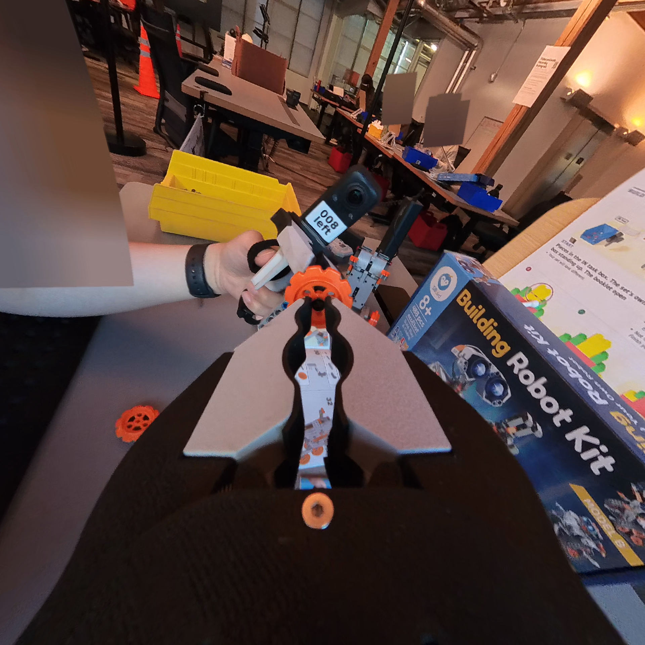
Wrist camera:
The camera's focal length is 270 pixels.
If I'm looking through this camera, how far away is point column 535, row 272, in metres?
About 0.373 metres from the camera.
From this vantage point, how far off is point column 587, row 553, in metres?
Point column 587, row 553 sits about 0.198 metres away.
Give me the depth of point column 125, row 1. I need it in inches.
Close to 184.7 inches.
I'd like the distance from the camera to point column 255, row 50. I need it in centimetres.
Approximately 216.4 centimetres.
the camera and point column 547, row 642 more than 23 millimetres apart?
yes
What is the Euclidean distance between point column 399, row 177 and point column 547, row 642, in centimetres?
That's roughly 413.8 centimetres.
